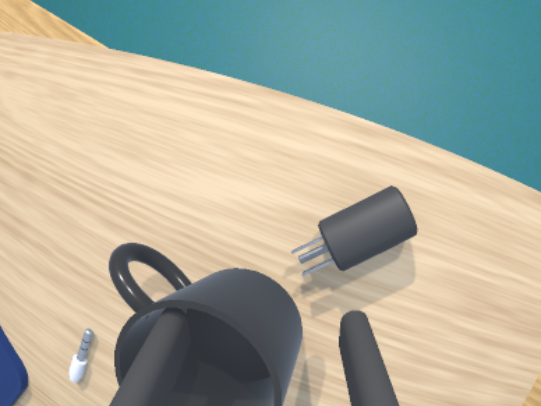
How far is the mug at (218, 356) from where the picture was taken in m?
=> 0.207 metres
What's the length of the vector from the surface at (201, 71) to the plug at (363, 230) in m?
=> 0.142 metres
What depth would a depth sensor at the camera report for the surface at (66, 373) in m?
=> 0.237 metres
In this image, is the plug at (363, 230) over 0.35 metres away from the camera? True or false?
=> false
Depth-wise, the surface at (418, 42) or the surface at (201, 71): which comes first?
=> the surface at (201, 71)
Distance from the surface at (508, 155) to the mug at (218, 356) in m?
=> 1.129 metres
